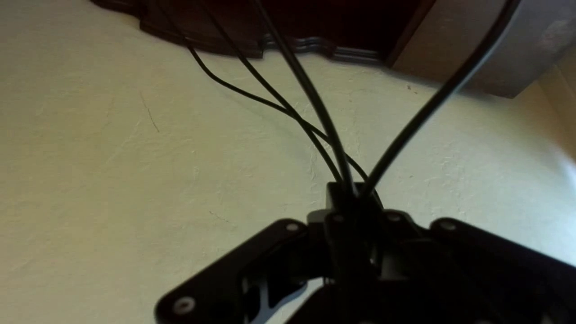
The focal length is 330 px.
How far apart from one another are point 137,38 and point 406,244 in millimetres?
435

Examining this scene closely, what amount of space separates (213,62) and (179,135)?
13.0cm

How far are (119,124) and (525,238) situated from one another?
19.22 inches

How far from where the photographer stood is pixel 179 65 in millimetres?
411

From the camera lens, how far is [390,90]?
517 mm

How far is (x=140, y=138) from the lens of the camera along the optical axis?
1.096ft

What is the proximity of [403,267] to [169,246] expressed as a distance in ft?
0.756

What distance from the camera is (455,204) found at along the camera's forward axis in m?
0.409

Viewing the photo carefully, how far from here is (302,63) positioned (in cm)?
50.0

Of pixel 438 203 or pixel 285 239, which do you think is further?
pixel 438 203

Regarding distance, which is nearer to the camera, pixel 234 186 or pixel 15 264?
pixel 15 264

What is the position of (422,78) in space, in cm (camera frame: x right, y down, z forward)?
(22.1, -14.0, 54.8)

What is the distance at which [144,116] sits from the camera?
1.155 ft

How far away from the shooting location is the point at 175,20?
0.436 meters

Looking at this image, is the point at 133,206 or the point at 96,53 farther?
the point at 96,53

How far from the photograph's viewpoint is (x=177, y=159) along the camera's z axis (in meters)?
0.334

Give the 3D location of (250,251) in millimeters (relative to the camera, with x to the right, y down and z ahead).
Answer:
(-12, 28, 106)

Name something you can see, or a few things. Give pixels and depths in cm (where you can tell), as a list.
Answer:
- pale wall [136,179]: 30.8 cm
- black cable [314,96]
